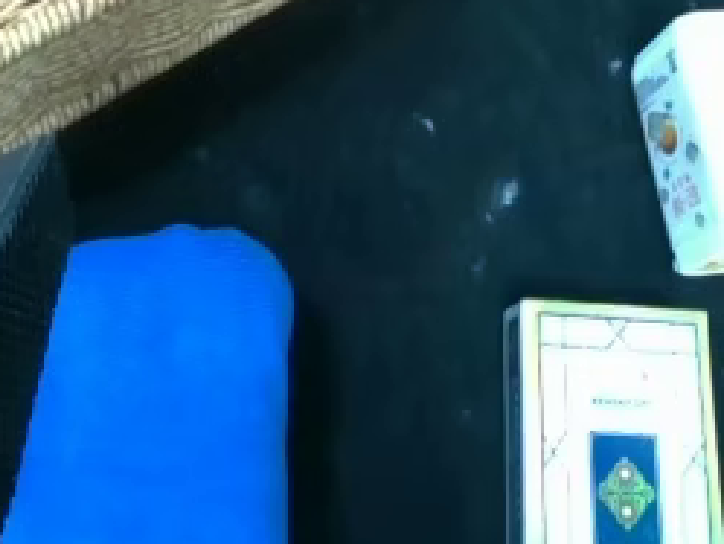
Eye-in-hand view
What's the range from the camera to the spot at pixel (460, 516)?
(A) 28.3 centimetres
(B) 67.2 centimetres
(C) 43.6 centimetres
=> (A) 28.3 centimetres
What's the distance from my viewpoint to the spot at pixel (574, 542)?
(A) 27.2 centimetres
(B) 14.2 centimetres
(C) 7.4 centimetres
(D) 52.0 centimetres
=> (A) 27.2 centimetres
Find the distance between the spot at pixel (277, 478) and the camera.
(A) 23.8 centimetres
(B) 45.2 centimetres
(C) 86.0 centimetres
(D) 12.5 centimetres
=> (A) 23.8 centimetres
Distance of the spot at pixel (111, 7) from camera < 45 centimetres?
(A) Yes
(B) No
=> (A) Yes
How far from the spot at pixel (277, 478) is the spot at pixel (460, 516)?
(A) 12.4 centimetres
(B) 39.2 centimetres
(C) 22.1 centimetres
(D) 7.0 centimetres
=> (D) 7.0 centimetres
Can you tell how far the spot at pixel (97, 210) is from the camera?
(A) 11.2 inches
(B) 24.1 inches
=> (A) 11.2 inches
